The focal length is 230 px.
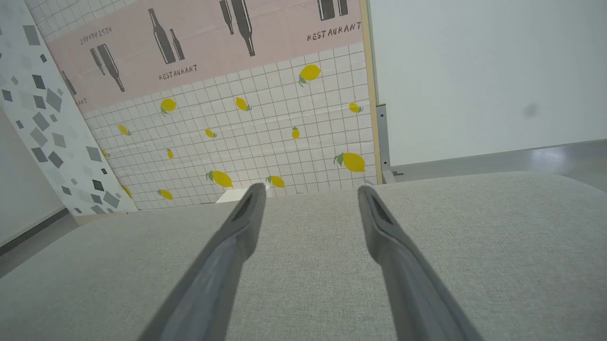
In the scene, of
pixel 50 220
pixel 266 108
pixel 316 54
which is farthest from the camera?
pixel 50 220

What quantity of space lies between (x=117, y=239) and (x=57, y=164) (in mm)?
1234

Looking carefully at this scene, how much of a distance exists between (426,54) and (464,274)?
0.884 meters

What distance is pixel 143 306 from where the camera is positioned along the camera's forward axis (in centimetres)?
27.0

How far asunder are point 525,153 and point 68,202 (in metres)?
2.338

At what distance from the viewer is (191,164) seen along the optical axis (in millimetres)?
1048

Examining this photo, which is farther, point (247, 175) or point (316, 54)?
point (247, 175)

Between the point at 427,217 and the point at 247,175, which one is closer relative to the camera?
the point at 427,217

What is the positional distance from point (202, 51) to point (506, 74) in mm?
1111

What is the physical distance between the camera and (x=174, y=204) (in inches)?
46.53

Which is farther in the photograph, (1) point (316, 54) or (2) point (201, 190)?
(2) point (201, 190)

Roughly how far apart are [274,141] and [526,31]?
3.193 ft

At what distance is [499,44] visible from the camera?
80.6cm

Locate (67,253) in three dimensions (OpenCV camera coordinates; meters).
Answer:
(-0.464, 0.167, 0.440)

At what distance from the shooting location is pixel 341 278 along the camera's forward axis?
9.74 inches

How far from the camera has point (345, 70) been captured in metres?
0.778

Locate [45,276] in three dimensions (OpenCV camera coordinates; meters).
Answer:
(-0.444, 0.185, 0.378)

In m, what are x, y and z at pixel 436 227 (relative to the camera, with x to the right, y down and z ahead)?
(0.166, 0.073, 0.291)

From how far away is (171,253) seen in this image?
1.162 feet

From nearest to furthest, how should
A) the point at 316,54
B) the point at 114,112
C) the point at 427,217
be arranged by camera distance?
the point at 427,217, the point at 316,54, the point at 114,112

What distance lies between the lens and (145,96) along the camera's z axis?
3.073 ft

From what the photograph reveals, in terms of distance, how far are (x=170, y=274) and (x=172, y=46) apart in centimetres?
83.8

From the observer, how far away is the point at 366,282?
23.8 cm
